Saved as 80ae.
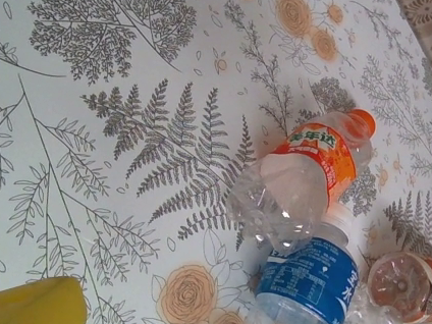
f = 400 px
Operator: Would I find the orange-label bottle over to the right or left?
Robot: right
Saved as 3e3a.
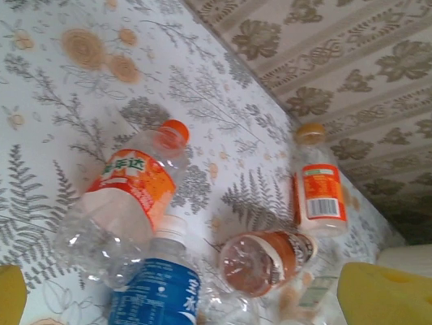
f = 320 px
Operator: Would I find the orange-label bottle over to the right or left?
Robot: left
